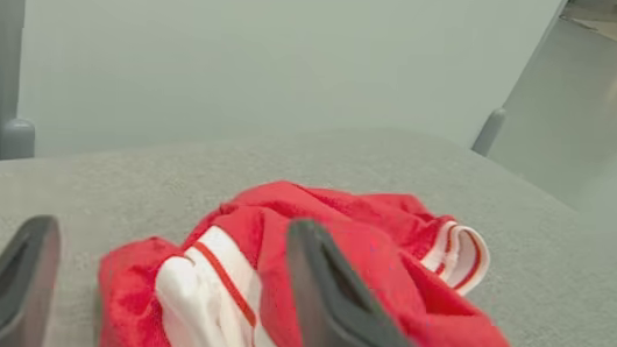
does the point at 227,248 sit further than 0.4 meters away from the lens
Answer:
Nope
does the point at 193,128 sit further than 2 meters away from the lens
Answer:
Nope
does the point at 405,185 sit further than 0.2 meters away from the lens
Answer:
Yep
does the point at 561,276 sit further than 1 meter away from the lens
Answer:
Nope
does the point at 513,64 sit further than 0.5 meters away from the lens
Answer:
Yep
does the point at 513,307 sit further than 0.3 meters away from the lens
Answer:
Yep
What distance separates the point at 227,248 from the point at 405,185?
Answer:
0.291 meters
